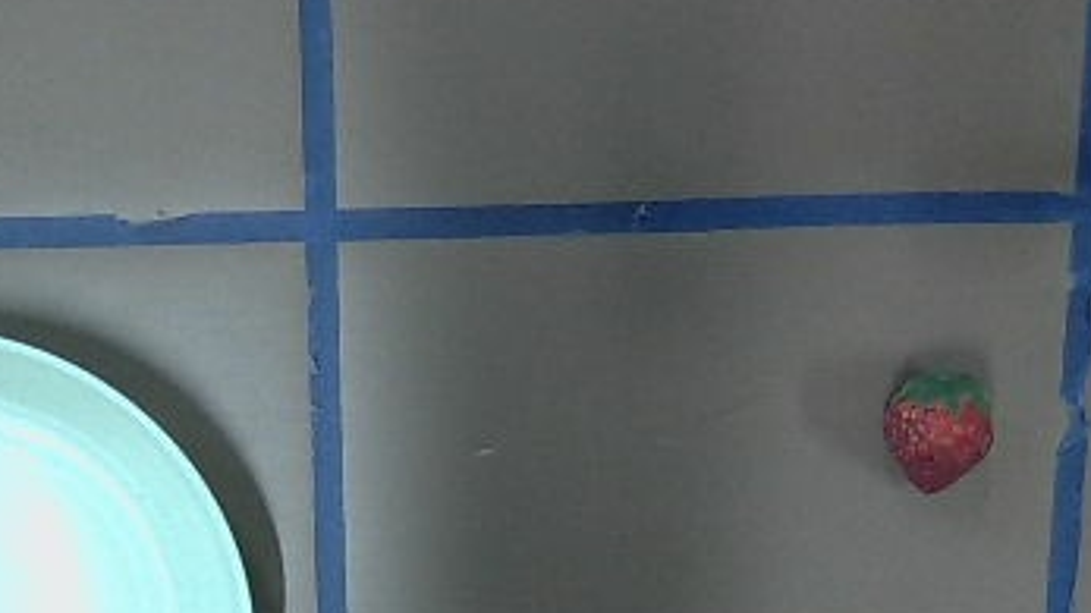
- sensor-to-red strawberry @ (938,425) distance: 17.3 inches
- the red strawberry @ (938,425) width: 1.2 inches
